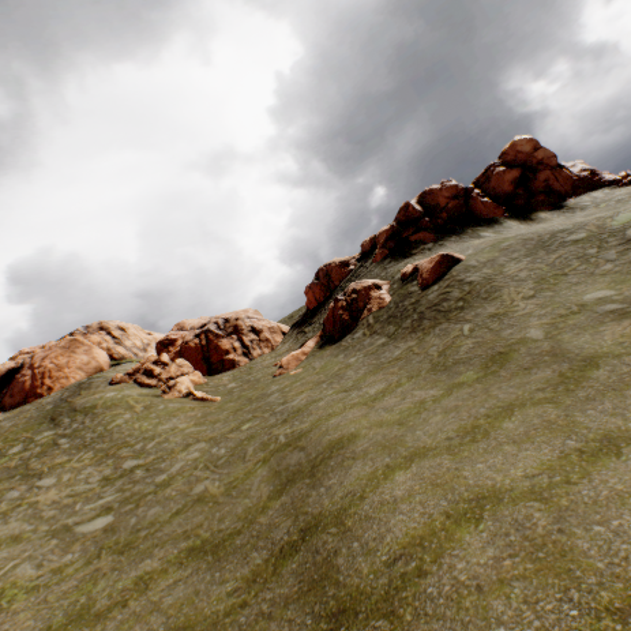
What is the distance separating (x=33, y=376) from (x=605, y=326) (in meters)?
44.9

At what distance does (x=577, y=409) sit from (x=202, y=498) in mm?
12307

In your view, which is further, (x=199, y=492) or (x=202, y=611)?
(x=199, y=492)

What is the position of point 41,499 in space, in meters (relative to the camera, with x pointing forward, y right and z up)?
(20.90, -11.80, -7.91)

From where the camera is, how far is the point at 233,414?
2476 cm

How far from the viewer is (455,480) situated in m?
9.02

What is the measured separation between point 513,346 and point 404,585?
10318 mm

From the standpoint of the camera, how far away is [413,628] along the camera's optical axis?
623 centimetres

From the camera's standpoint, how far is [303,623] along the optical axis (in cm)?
780

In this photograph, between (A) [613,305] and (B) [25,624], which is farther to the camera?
(A) [613,305]

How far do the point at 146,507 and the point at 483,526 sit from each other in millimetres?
13704

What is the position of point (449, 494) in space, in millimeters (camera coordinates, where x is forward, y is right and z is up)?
(8613, 2640, -3445)

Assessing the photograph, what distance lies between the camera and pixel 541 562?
20.1ft

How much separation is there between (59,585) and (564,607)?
1456cm

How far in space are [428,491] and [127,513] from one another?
12.9 metres

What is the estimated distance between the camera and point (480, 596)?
19.9ft

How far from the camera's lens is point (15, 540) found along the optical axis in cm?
1784

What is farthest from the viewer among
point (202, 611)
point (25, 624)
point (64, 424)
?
point (64, 424)

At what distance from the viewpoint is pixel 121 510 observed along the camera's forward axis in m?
17.8

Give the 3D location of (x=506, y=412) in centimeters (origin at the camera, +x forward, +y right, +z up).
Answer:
(1127, 503, -251)

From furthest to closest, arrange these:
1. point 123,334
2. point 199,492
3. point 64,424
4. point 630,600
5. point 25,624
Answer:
point 123,334
point 64,424
point 199,492
point 25,624
point 630,600

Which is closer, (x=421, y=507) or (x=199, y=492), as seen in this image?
(x=421, y=507)

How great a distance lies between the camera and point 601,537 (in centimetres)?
602
